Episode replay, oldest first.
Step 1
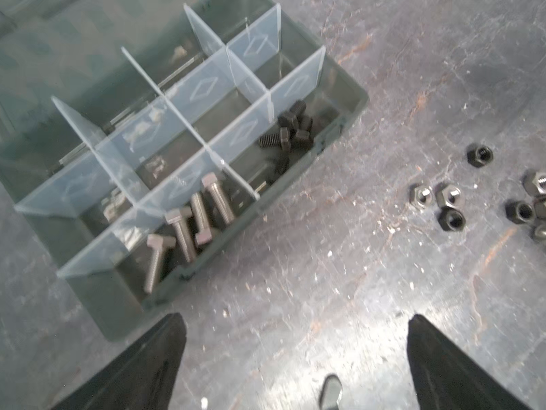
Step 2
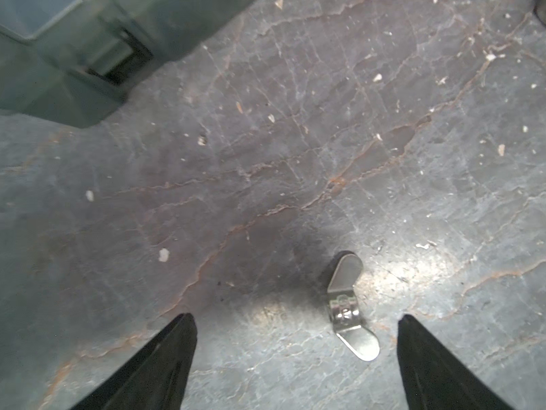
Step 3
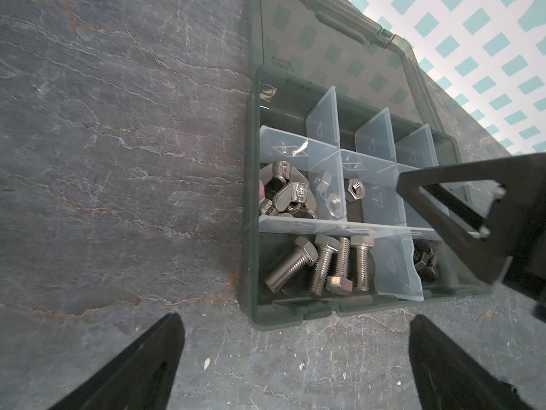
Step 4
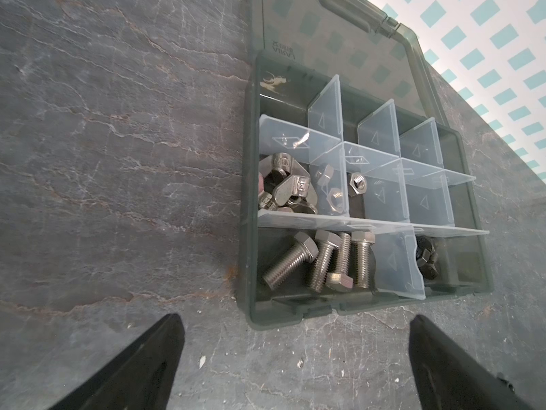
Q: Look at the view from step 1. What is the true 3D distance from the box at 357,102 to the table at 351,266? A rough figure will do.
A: 16 cm
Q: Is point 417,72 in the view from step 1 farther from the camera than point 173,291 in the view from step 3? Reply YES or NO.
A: YES
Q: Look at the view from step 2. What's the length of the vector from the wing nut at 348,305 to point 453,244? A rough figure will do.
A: 8 cm
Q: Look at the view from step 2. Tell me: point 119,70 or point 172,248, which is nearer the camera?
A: point 119,70
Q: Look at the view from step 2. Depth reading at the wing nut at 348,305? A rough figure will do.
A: 13 cm
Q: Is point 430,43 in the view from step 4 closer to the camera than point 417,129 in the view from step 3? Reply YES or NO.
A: NO
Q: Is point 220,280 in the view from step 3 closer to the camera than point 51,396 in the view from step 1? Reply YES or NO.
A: YES
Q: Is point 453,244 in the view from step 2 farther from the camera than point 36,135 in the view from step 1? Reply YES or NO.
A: NO
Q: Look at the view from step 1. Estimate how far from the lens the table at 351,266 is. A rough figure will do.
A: 23 cm
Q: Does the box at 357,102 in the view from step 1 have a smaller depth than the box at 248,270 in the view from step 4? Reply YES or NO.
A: NO
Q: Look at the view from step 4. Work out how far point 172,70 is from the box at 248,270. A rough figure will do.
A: 18 cm
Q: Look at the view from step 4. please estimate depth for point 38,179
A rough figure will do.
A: 16 cm
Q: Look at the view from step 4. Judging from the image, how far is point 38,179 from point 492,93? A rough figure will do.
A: 71 cm
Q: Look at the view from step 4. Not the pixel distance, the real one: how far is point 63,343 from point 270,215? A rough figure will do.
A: 14 cm
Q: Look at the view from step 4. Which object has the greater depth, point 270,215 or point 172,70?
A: point 172,70
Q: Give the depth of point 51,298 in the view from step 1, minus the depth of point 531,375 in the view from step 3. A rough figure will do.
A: -7 cm
